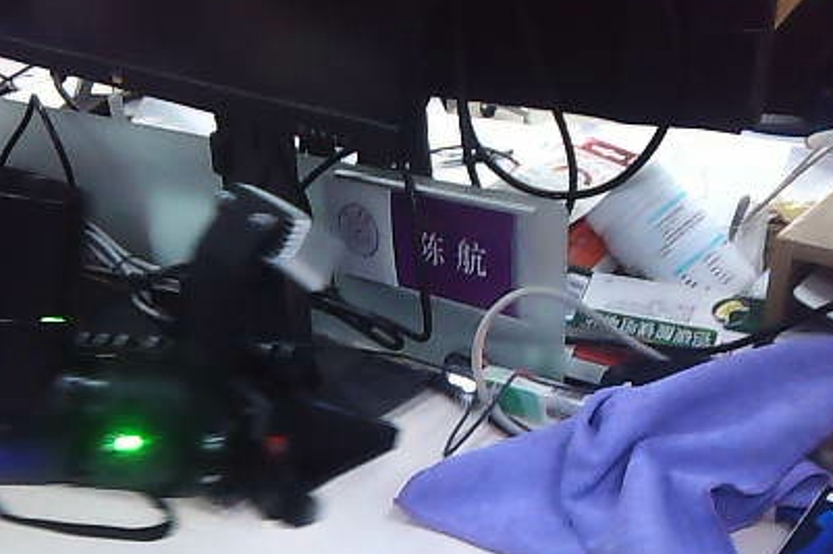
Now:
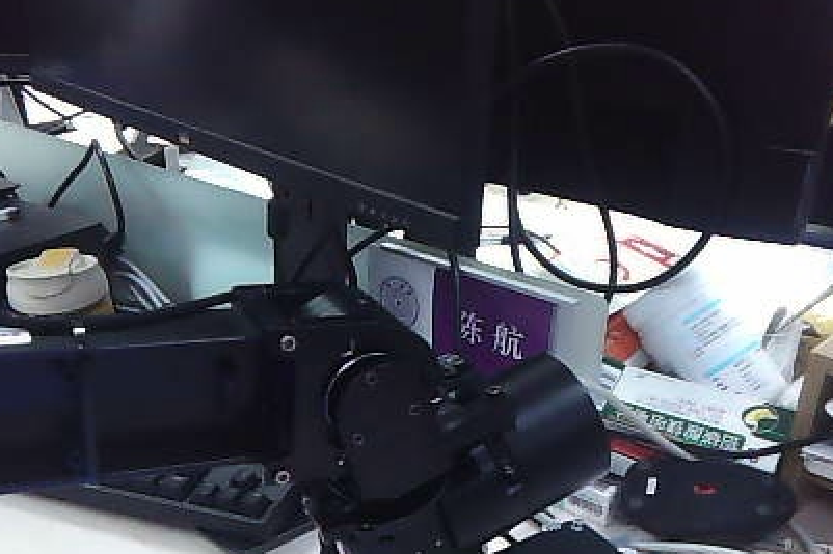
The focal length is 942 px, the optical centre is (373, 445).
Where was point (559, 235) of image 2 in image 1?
[520, 149]
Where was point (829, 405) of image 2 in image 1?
[798, 290]
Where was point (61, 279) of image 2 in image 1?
hidden
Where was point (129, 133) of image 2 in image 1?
[70, 85]
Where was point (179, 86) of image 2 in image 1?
[106, 24]
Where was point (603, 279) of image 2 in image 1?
[563, 185]
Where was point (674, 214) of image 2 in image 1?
[625, 109]
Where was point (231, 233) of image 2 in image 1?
[184, 177]
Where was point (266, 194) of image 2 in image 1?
[210, 129]
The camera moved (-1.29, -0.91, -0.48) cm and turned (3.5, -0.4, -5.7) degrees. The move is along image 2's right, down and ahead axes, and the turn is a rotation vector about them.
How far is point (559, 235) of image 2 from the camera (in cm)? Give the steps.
Match in image 1: (520, 149)
Lens distortion: small
With the camera's turn undone = (520, 149) rotated by (-3.5, 0.4, 5.7) degrees = (550, 227)
Parallax in x = 550 − 559 = -9 px, too small to triangulate
Depth ≈ 85.9 cm
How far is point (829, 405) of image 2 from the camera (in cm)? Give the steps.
Match in image 1: (798, 290)
Lens distortion: small
With the camera's turn undone = (798, 290) rotated by (-3.5, 0.4, 5.7) degrees = (813, 391)
Parallax in x = 813 − 829 = -16 px
Pixels from centre = 813 − 373 = 440 px
Depth = (focal length × move right − pixels from centre × move ahead) / parallax = (942 × (-1.29) − 440 × (-0.48)) / (-16) = (-1215.18 − (-211.2)) / (-16) = -1003.98 / (-16) = 62.7 cm
